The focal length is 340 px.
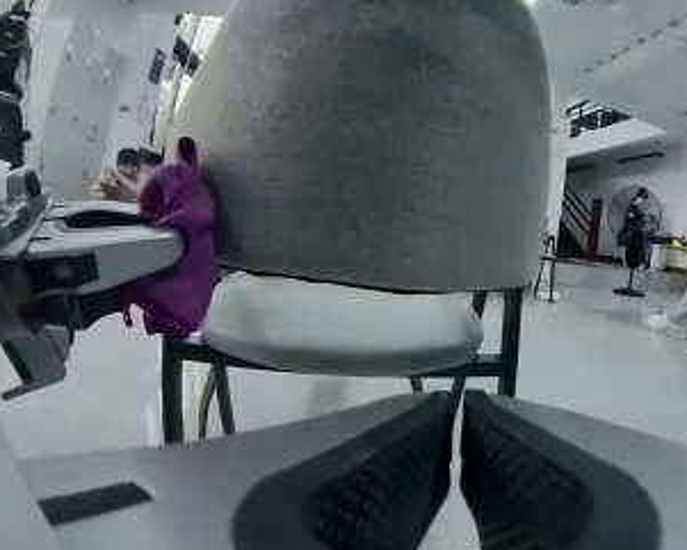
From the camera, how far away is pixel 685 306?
1750 millimetres

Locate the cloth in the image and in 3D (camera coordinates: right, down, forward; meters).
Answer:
[199, 256], at (-0.105, -0.012, 0.261)

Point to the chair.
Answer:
[386, 135]

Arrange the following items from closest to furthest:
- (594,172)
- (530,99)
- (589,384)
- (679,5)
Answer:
1. (530,99)
2. (589,384)
3. (679,5)
4. (594,172)

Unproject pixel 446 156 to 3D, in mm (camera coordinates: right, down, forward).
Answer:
(74, -89, 240)

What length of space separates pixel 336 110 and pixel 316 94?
0.062 ft

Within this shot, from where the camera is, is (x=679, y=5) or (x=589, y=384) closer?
(x=589, y=384)

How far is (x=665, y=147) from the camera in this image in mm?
3985

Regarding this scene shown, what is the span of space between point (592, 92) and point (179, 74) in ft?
21.36

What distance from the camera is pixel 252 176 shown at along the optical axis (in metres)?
0.26

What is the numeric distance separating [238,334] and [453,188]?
0.32m

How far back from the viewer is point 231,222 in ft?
0.93

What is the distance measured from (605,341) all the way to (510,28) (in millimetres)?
2275

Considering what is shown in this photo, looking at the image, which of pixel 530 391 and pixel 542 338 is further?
pixel 542 338

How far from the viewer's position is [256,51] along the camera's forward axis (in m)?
0.24

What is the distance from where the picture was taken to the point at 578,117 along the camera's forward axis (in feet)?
16.75

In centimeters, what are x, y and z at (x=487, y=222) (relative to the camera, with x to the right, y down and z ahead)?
(12.0, -4.4, 27.2)

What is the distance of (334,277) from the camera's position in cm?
27.4

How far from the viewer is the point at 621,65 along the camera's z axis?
2625 mm
